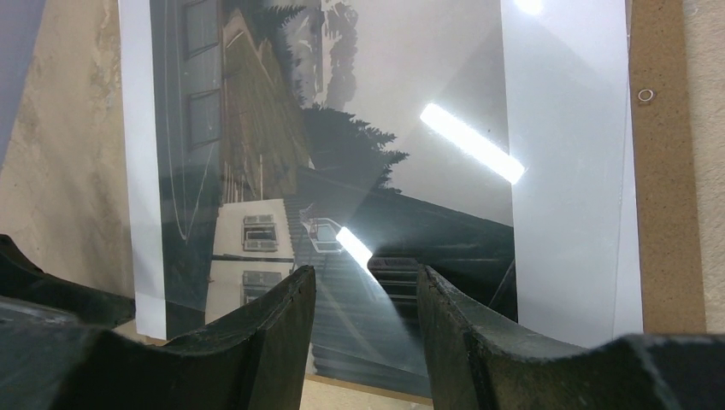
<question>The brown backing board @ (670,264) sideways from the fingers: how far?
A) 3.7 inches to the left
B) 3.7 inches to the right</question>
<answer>B</answer>
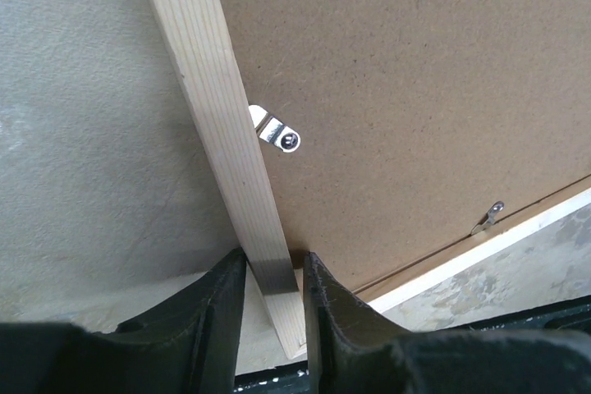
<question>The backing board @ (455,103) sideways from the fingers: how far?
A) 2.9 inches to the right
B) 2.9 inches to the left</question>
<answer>A</answer>
